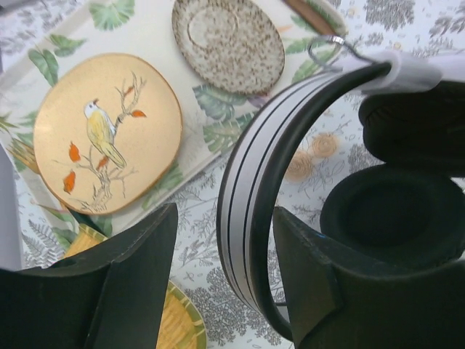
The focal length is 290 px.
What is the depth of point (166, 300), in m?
0.317
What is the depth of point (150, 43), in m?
0.389
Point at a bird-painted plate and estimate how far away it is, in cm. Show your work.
Pixel: (109, 126)
Endpoints: (49, 189), (162, 76)
Apparent size = sqrt((162 - 49)**2 + (189 - 76)**2) = 160 px
Real size ~ 19.9 cm
Depth = focal length * real size / apparent size = 290 * 19.9 / 160 = 36.1 cm
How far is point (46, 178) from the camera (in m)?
0.357
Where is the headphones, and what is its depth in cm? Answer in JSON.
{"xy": [396, 211], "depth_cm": 21.2}
